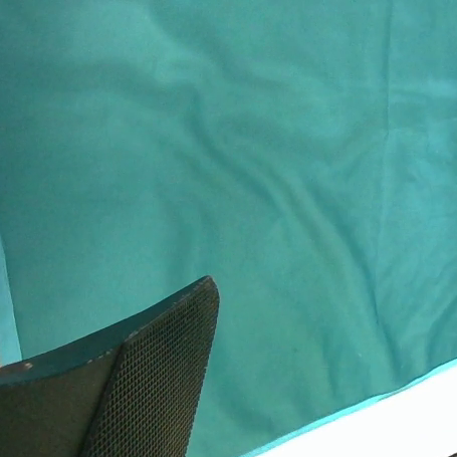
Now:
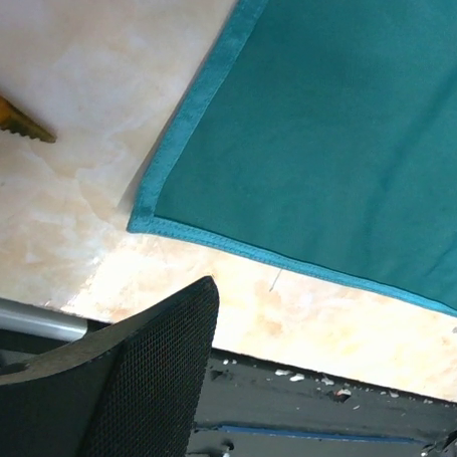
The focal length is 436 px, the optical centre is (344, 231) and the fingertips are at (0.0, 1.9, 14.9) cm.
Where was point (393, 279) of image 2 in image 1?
[307, 415]
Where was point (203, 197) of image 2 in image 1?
out of view
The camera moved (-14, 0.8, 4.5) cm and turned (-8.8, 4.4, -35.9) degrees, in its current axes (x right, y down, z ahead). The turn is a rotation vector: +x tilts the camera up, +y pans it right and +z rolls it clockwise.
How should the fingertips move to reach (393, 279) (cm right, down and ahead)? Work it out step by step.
Match in image 1: (307, 415)
Lens distortion: small
Corrected for the turn = (307, 415) rotated by (8.8, -4.4, 35.9) degrees = (199, 283)
Parallax in x = 199 - 393 = -194 px
Pixels from centre = 199 - 344 = -145 px
Depth = (focal length · move right - pixels from centre · move ahead) / parallax = (436 · (-14) - (-145) · 4.5) / (-194) = (-6104 - (-652.5)) / (-194) = -5451.5 / (-194) = 28.1 cm
Right of the camera = (x - centre x) · depth / focal length = (393 - 344) · 28.1 / 436 = 3.2 cm
Down from the camera = (y - centre y) · depth / focal length = (279 - 231) · 28.1 / 436 = 3.1 cm
From the fingertips = (right, down, depth) - fingertips = (3.2, 3.1, 28.1) - (0.0, 1.9, 14.9) = (3.2, 1.2, 13.2) cm
Between the fingers? no
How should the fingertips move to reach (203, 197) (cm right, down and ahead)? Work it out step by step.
Match in image 1: out of view, so can't triangulate
Estimated depth ≈ 18.5 cm
Right of the camera = (x - centre x) · depth / focal length = (203 - 344) · 18.5 / 436 = -6.0 cm
Down from the camera = (y - centre y) · depth / focal length = (197 - 231) · 18.5 / 436 = -1.4 cm
From the fingertips = (right, down, depth) - fingertips = (-6.0, -1.4, 18.5) - (0.0, 1.9, 14.9) = (-6.0, -3.3, 3.6) cm
Between the fingers? no
